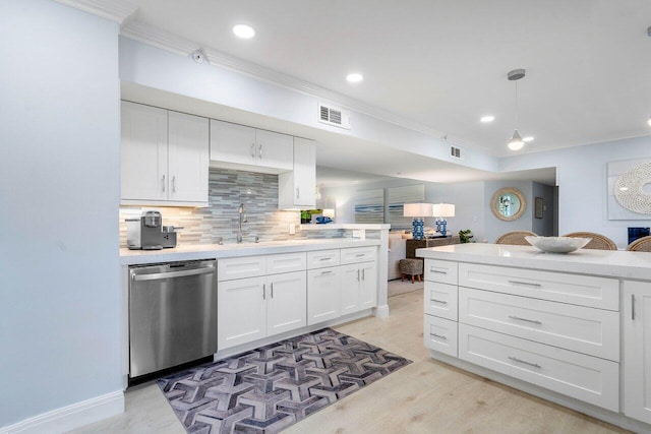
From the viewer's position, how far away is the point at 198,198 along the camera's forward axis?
109 inches

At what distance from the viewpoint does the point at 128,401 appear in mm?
2021

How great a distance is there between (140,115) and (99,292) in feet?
4.59

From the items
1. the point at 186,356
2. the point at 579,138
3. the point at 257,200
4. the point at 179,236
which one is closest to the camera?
the point at 186,356

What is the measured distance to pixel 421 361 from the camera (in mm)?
2604

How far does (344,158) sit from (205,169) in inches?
93.2

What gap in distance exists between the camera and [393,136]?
3.97 meters

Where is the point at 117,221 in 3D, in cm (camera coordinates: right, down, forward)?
(-125, 2, 190)

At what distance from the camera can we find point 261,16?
79.9 inches

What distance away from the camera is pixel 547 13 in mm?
1967

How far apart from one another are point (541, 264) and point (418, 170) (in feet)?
12.9

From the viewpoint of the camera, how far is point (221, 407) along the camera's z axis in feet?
6.48

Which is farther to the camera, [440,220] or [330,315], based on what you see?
[440,220]

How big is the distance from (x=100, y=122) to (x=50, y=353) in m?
1.30

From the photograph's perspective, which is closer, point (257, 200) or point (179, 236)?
point (179, 236)

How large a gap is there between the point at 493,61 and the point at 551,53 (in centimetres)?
40

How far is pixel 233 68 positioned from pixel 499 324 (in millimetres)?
2765

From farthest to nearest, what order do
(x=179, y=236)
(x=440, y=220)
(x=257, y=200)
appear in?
1. (x=440, y=220)
2. (x=257, y=200)
3. (x=179, y=236)

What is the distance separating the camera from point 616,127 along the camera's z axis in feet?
14.1

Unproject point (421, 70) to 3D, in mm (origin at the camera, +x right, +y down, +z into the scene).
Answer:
(831, -1266, 2734)

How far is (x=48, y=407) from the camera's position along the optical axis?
1694 mm

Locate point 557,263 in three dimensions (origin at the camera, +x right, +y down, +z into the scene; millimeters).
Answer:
(1396, 281, 1900)

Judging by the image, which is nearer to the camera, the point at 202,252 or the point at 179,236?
the point at 202,252
